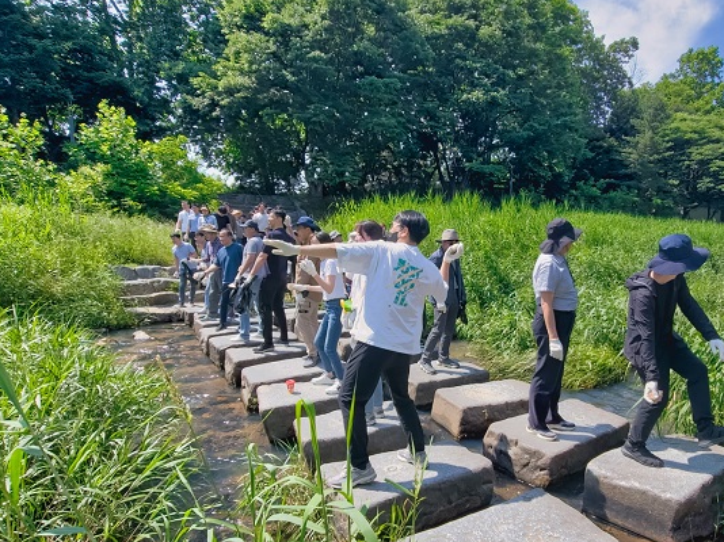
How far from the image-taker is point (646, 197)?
30.3 m

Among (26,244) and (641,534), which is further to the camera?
(26,244)

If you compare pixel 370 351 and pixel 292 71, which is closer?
pixel 370 351

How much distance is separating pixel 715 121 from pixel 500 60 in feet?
59.0

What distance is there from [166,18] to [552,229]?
25683 millimetres

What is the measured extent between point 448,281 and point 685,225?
1491 centimetres

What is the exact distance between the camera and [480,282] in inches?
332

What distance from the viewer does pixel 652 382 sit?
3.25m

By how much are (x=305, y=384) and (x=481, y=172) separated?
20531 mm

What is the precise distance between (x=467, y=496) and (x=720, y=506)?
1608mm

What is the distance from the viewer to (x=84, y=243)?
30.4 ft

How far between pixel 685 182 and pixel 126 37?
3394 centimetres

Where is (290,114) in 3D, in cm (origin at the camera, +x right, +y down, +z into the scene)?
(-285, -625, 1899)

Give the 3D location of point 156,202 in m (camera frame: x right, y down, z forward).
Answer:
(-6.85, -2.28, 15.75)

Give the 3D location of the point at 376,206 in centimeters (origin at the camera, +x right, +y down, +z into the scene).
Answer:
(34, -160, 1194)

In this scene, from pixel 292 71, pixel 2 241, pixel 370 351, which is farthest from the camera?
pixel 292 71

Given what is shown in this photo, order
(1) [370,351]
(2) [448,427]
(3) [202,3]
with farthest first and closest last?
(3) [202,3] > (2) [448,427] > (1) [370,351]

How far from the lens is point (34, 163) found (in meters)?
12.0

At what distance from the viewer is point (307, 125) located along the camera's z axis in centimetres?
1918

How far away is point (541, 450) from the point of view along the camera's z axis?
3.71m

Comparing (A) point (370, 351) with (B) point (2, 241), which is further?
(B) point (2, 241)

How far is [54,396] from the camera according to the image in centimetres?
342

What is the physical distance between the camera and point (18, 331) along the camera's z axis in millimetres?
4420
